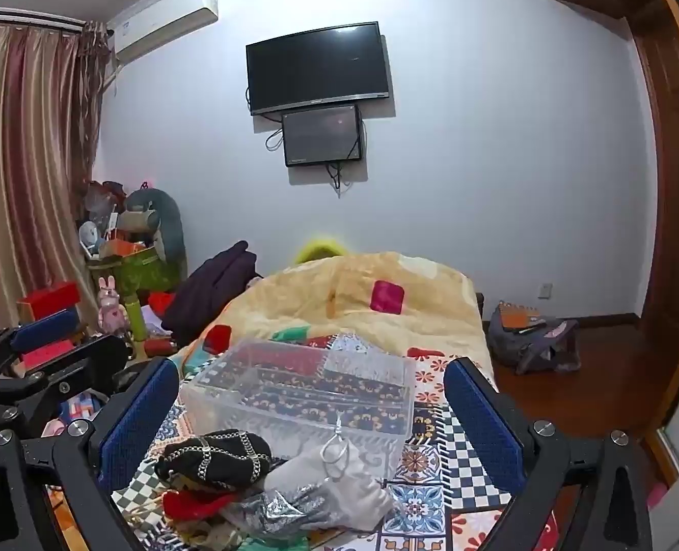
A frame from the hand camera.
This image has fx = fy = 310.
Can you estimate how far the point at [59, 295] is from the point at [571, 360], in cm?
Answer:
The 3D distance between the point at [571, 360] and the point at [59, 295] comes to 231.9 centimeters.
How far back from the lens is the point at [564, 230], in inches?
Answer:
The range from the camera to the point at [564, 230] is 56.0 inches.
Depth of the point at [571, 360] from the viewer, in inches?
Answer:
The camera sees the point at [571, 360] at a depth of 47.1 inches.
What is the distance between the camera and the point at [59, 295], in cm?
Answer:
The point at [59, 295] is at a depth of 90.1 centimeters.
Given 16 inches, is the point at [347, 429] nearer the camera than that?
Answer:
yes
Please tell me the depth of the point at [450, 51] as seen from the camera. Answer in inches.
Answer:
The camera sees the point at [450, 51] at a depth of 49.3 inches.
